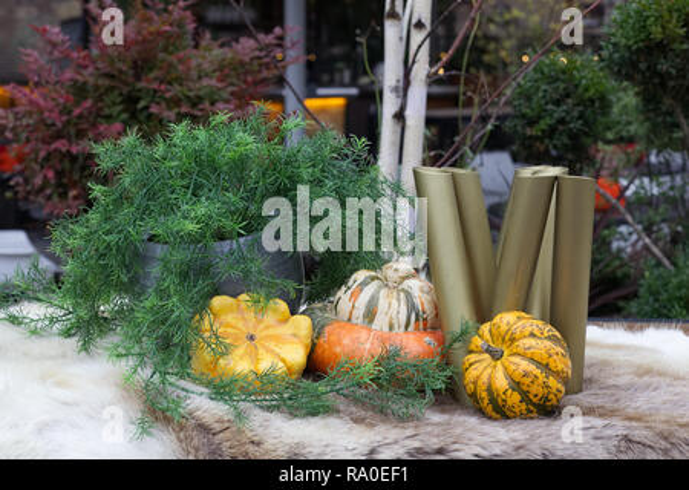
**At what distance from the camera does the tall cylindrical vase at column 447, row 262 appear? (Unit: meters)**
1.30

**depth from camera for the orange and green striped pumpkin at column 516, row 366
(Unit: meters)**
1.21

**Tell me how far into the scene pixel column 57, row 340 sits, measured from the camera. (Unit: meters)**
1.35

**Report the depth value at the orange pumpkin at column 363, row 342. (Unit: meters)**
1.29

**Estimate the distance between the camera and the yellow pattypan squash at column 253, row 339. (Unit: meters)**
1.26

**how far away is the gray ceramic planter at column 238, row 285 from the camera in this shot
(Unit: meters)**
1.30

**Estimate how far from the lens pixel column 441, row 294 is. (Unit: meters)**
1.30

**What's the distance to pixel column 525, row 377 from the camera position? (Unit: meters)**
1.20

